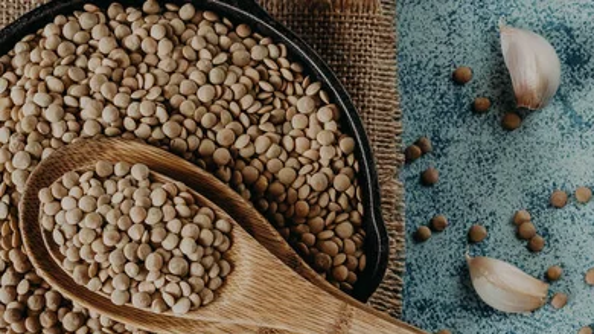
Does the garlic clove near [530, 66] measure less than 10 millimetres from side to side?
no
Measure longest side of the garlic clove near [530, 66]. No need to be exact.
roughly 33 millimetres
